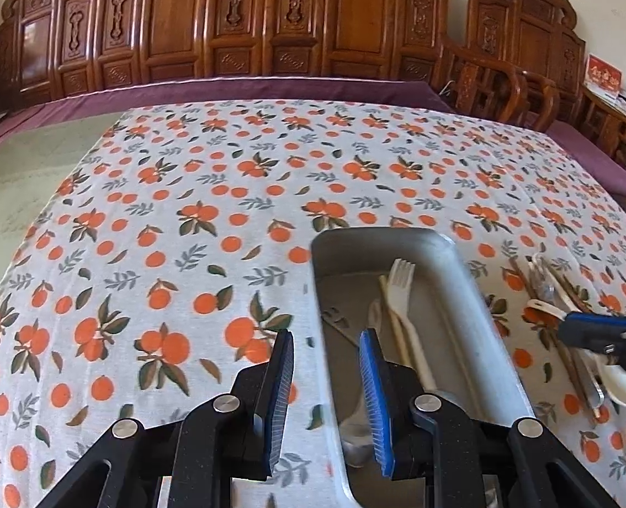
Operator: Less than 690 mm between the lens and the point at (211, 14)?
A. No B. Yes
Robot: A
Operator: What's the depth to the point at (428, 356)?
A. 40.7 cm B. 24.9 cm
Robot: B
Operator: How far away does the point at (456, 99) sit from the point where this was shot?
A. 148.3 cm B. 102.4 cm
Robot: B
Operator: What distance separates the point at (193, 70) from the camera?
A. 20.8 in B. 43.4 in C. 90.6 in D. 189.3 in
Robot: B
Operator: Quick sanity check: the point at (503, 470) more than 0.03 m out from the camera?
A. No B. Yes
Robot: B
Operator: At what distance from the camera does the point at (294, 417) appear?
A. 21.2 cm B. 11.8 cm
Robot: A
